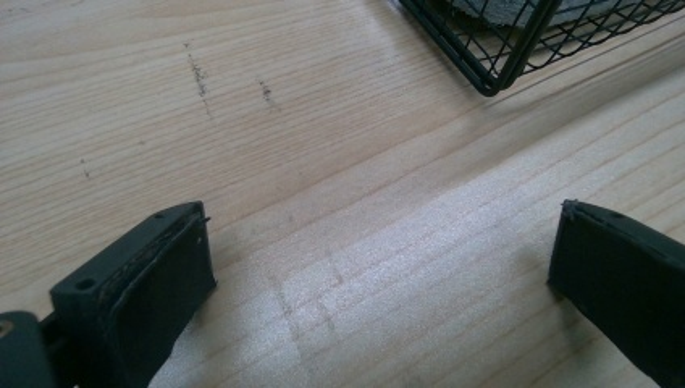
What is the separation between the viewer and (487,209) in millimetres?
105

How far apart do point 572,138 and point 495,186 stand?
0.04 m

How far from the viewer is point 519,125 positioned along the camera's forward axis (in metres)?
0.12

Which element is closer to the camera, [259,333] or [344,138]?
[259,333]

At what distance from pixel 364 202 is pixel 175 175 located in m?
0.06

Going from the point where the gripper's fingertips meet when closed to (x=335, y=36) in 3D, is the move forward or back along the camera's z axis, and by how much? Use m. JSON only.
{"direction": "forward", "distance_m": 0.027}

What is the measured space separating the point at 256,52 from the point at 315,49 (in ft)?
0.08

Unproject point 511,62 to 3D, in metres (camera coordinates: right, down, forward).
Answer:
(0.051, -0.039, 0.103)

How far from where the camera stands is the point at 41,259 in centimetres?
10.0

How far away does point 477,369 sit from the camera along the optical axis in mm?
86

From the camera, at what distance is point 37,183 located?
11.1cm

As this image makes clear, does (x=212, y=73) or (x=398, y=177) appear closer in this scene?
(x=398, y=177)

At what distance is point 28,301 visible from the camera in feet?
0.31

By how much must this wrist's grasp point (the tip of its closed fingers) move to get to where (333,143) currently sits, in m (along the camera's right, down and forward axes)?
(-0.013, -0.023, 0.004)

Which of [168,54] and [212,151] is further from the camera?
[168,54]

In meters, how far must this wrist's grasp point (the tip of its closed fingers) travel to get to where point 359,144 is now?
0.02

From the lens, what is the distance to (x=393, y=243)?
0.10 m

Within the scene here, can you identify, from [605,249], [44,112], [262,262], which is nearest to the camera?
[605,249]

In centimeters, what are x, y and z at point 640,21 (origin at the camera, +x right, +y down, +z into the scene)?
(11.7, -6.7, 13.6)

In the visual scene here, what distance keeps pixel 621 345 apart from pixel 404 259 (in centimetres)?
5.0

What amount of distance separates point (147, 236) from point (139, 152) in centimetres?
6.2

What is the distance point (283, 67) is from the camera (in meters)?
0.13

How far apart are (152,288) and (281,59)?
0.10 metres

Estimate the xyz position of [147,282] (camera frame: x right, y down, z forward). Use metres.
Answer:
(-0.034, 0.016, 0.061)

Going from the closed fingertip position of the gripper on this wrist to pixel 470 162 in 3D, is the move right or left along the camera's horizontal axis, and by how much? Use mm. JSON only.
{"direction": "right", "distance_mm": 31}

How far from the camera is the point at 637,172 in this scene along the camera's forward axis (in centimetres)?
11.1

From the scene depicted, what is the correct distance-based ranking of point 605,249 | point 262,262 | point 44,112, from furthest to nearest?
point 44,112 → point 262,262 → point 605,249
